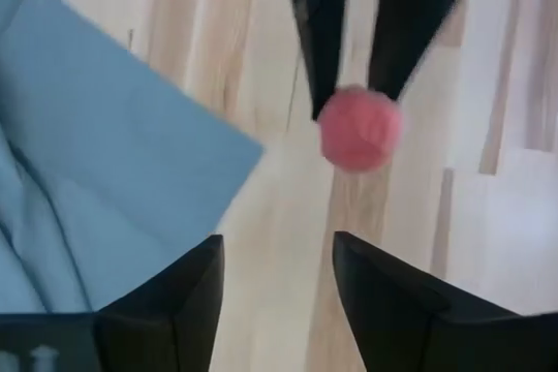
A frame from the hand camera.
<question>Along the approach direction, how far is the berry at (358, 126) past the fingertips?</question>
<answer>0.9 cm</answer>
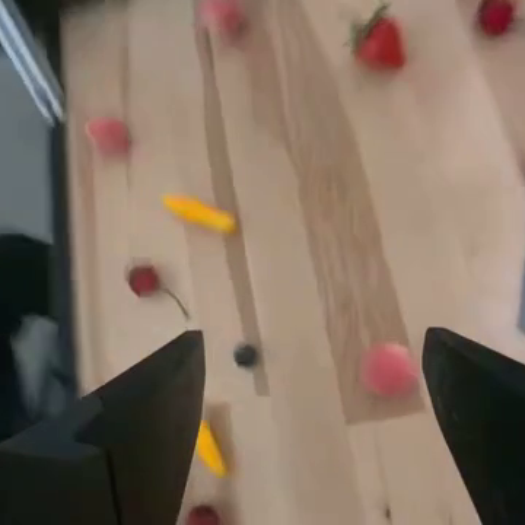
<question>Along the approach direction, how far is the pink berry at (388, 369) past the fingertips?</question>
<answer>12.3 cm</answer>
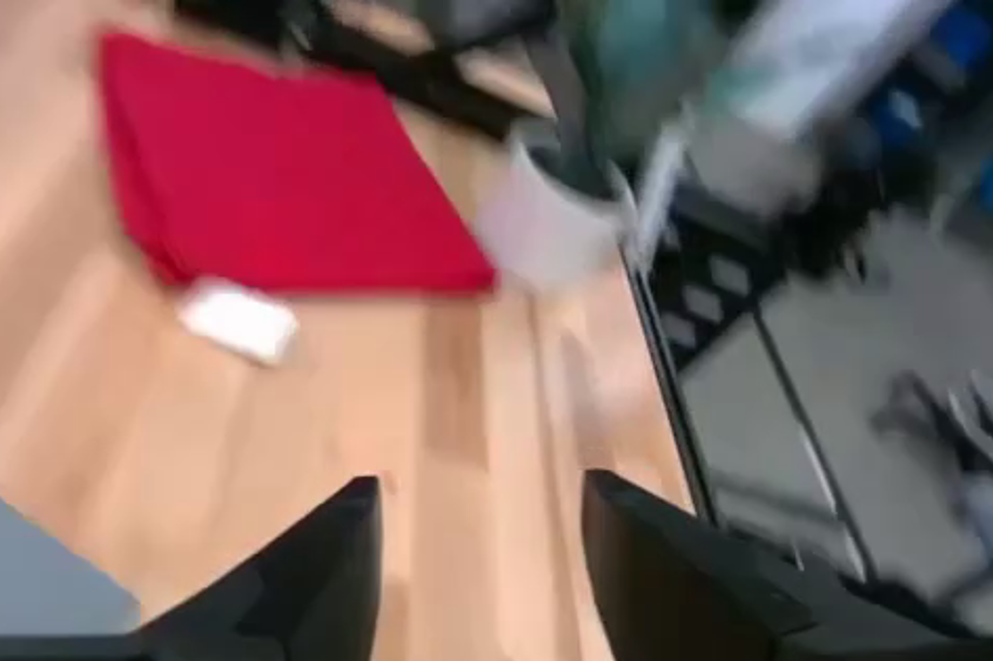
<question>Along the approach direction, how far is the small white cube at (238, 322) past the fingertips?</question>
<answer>24.2 cm</answer>
